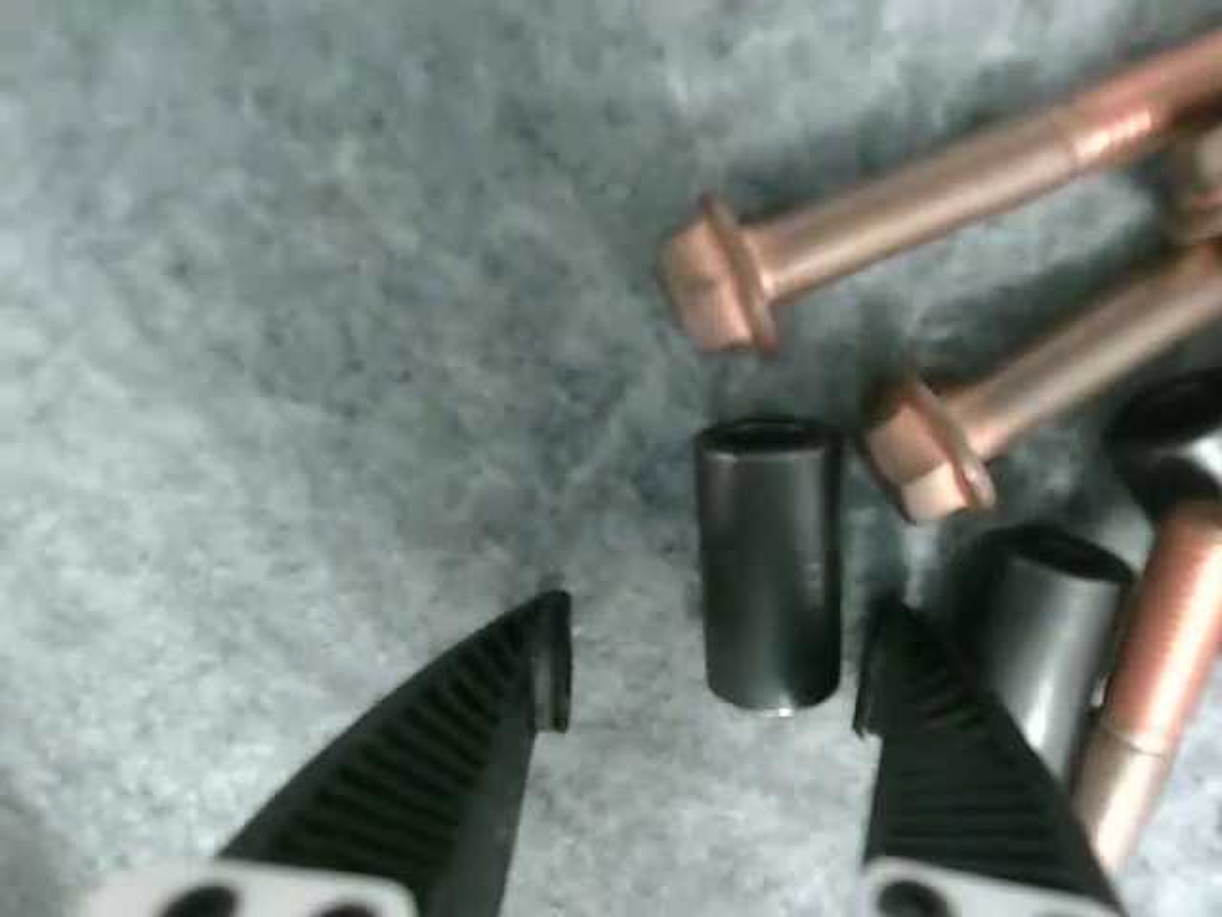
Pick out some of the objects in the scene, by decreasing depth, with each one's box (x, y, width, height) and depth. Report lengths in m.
black metal cylinder: [960, 525, 174, 256]; 0.102 m
black metal cylinder: [695, 418, 147, 296]; 0.098 m
copper threaded stud: [865, 245, 357, 277]; 0.097 m
copper threaded stud: [1075, 502, 147, 367]; 0.095 m
black metal cylinder: [1106, 369, 116, 151]; 0.095 m
copper flange bolt: [659, 31, 563, 321]; 0.092 m

